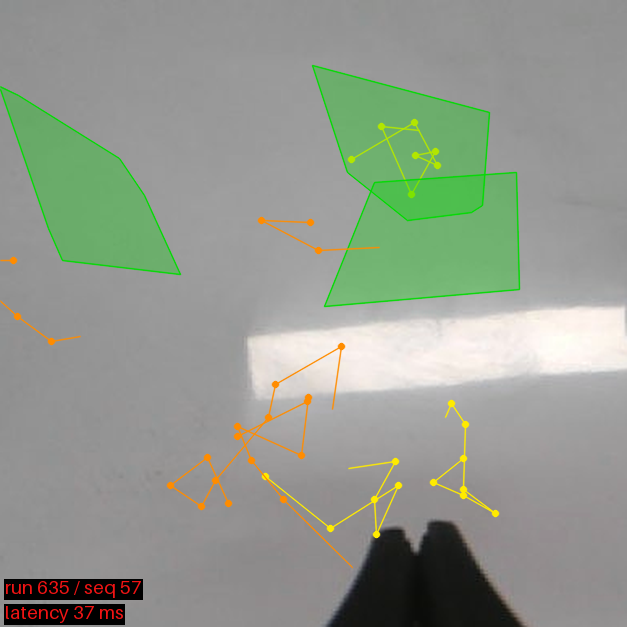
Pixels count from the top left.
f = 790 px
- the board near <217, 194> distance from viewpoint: 22.9 cm
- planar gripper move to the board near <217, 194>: left by 5.6 cm / up by 3.8 cm
